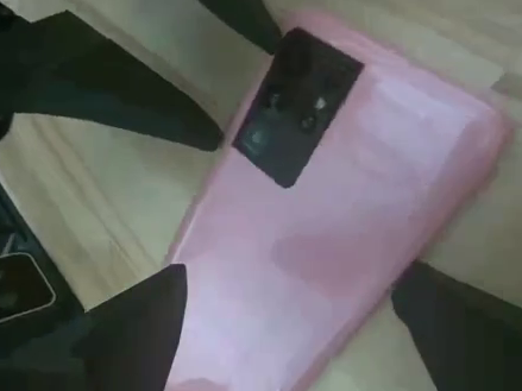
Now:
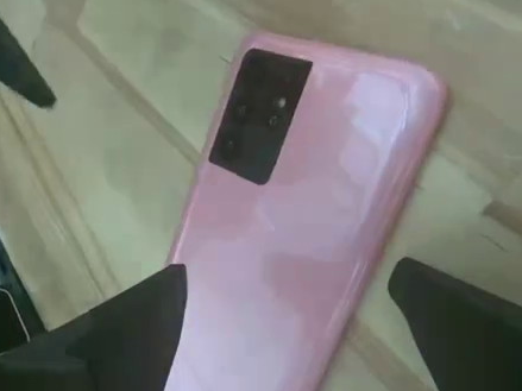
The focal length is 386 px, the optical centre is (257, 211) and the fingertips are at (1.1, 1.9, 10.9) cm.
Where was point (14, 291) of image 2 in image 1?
[36, 254]
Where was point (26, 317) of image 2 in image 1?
[50, 277]
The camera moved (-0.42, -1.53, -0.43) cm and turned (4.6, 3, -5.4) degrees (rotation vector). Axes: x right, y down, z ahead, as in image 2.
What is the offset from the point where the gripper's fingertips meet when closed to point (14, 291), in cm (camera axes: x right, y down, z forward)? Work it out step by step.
In image 1: (36, 254)
Lens distortion: small
With the camera's turn undone = (36, 254) rotated by (-4.6, -3, 5.4) degrees = (1, 265)
Parallax in y = 265 - 291 = -26 px
Pixels from centre = 265 - 211 = 54 px
Depth = (focal length * move down - pixels from centre * move ahead) / parallax = (386 * (-1.53) - 54 * (-0.43)) / (-26) = (-590.58 - (-23.22)) / (-26) = -567.36 / (-26) = 21.8 cm
Right of the camera ≈ -13.9 cm
Down from the camera ≈ 4.6 cm
From the fingertips = (right, down, depth) - fingertips = (-13.9, 4.6, 21.8) - (1.1, 1.9, 10.9) = (-15.0, 2.7, 10.9) cm
Between the fingers? no
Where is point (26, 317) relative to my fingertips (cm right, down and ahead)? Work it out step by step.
In image 1: (50, 277)
Lens distortion: small
With the camera's turn undone = (50, 277) rotated by (-4.6, -3, 5.4) degrees = (13, 290)
Parallax in y = 290 - 317 = -27 px
Pixels from centre = 290 - 211 = 79 px
Depth = (focal length * move down - pixels from centre * move ahead) / parallax = (386 * (-1.53) - 79 * (-0.43)) / (-27) = (-590.58 - (-33.97)) / (-27) = -556.61 / (-27) = 20.6 cm
Right of the camera ≈ -12.5 cm
Down from the camera ≈ 5.8 cm
From the fingertips = (right, down, depth) - fingertips = (-12.5, 5.8, 20.6) - (1.1, 1.9, 10.9) = (-13.6, 3.9, 9.7) cm
Between the fingers? no
